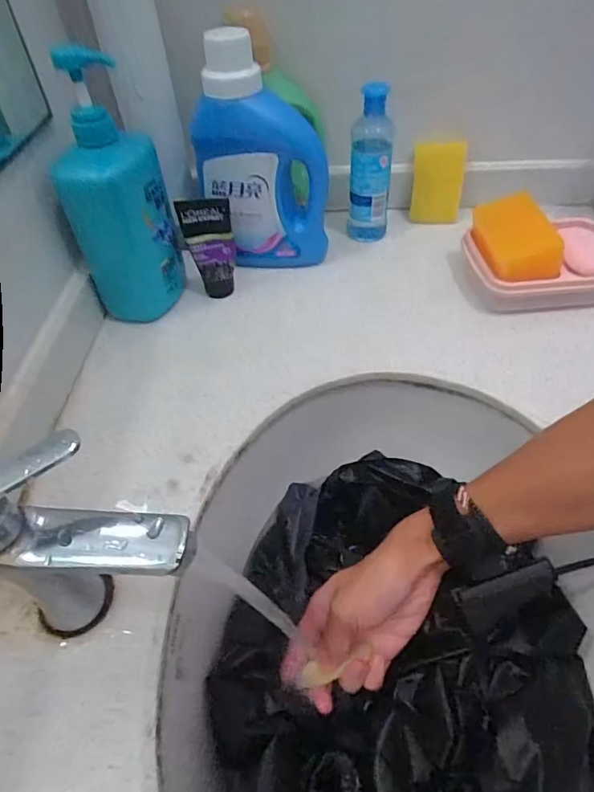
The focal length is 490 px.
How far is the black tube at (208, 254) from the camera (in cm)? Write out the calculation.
Endpoints: (201, 198), (215, 298)
Physical size ≈ 10.8 cm
Size in the image = sqrt((215 - 201)^2 + (298 - 198)^2) = 101 px
Depth = focal length * physical size / size in the image = 490 * 10.8 / 101 = 52.4 cm
